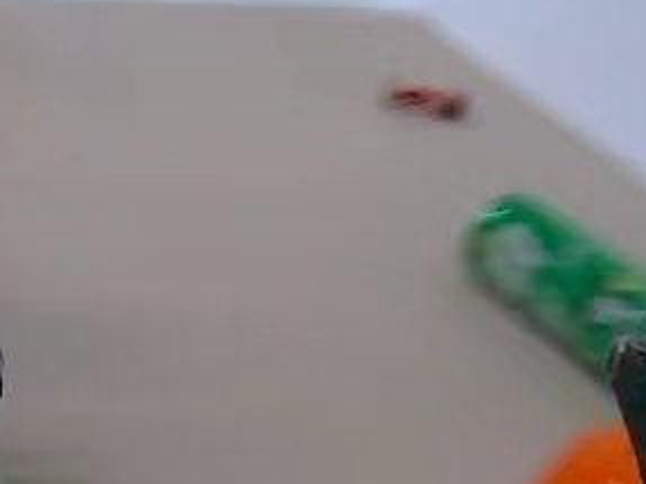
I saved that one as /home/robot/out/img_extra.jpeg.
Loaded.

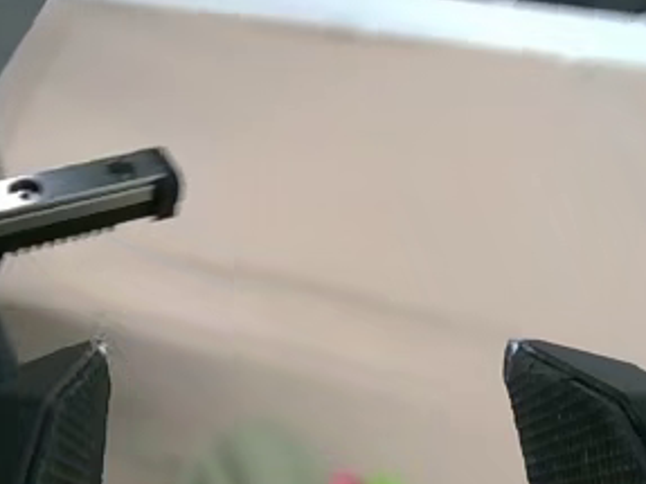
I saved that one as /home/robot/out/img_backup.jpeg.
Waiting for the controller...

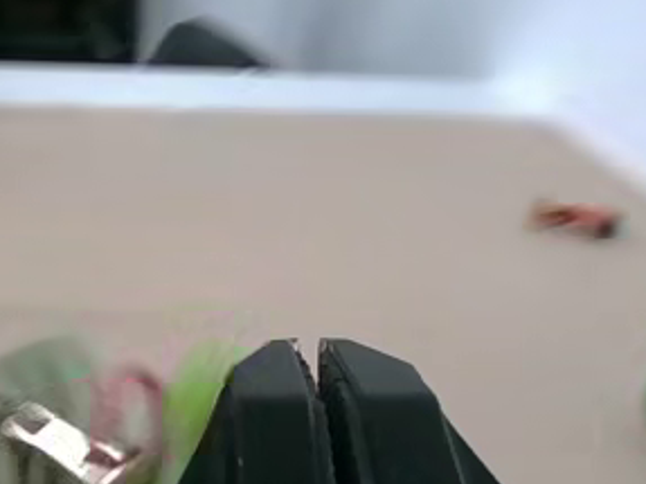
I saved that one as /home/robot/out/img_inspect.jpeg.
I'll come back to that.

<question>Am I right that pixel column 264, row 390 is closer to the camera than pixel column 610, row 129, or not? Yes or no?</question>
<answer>Yes.</answer>
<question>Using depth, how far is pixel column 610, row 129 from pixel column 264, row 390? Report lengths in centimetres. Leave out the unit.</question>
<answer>86.4</answer>
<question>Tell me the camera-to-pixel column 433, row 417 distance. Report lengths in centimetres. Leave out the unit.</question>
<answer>7.9</answer>
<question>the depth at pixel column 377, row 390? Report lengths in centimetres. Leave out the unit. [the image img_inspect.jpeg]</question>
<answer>8.2</answer>
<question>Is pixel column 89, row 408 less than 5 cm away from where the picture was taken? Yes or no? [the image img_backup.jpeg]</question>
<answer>No.</answer>
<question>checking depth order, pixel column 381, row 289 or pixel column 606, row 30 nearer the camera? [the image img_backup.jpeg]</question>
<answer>pixel column 381, row 289</answer>
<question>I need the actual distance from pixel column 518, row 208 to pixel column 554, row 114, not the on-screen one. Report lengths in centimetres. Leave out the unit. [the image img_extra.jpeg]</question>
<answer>33.2</answer>
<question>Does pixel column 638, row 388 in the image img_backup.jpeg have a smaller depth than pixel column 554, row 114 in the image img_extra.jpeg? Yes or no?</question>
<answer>Yes.</answer>
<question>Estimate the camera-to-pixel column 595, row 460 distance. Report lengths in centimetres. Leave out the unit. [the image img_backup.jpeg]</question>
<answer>8.4</answer>
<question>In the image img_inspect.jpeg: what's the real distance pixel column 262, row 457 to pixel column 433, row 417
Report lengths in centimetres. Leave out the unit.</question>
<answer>1.6</answer>
